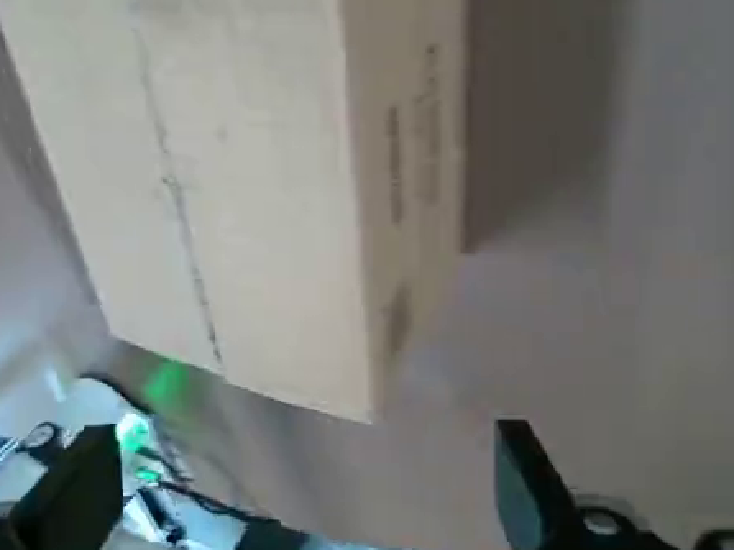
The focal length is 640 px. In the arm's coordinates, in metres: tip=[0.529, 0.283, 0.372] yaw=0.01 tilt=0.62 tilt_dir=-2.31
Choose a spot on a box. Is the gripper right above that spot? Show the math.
Box: pixel (232, 20)
Going straight down, the gripper lands at: (570, 26)
Offset right in the image ≈ -0.132 m
Offset up in the image ≈ 0.042 m
Image right, in the arm's axes = (cos(yaw), sin(yaw)) = (cos(0.01), sin(0.01)) = (1.000, 0.010)
Image up, in the arm's axes = (-sin(yaw), cos(yaw)) = (-0.010, 1.000)
Move = offset right · image right + offset up · image up = -0.132 · (1.000, 0.010) + 0.042 · (-0.010, 1.000) = (-0.132, 0.041) m
New position = tip + move = (0.529, 0.283) + (-0.132, 0.041) = (0.397, 0.324) m
Length of the move = √((-0.132)² + 0.041²) = 0.138 m
Lined up (within 0.02 m)? 0.138 ≥ 0.02, so no
